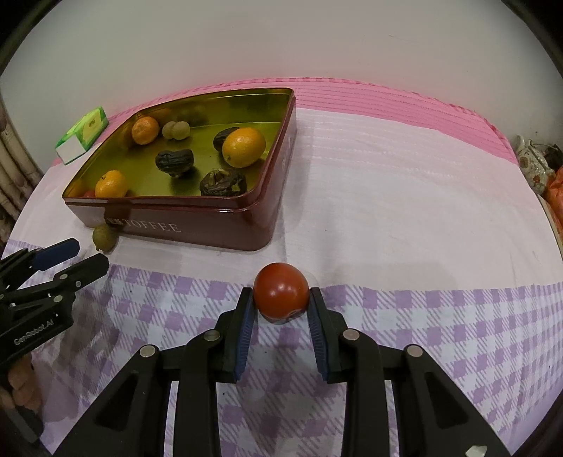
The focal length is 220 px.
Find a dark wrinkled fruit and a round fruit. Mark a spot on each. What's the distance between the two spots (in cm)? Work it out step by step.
Dark wrinkled fruit: at (220, 183), depth ≈ 15.6 cm
Round fruit: at (280, 291), depth ≈ 10.8 cm
Difference in the image plane ≈ 8.2 cm
Depth difference = 15.6 − 10.8 = 4.8 cm
Distance = √(difference in the image plane² + depth difference²) = √(8.2² + 4.8²) = 9.5 cm
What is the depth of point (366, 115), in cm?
25.1
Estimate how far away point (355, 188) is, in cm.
17.5
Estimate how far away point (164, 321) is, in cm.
12.4
